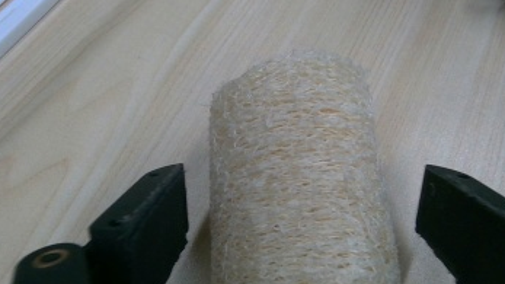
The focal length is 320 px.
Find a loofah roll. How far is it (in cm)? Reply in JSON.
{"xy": [306, 277], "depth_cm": 6.1}
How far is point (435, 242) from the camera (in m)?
0.085
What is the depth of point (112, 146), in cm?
12.4
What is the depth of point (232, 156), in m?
0.076
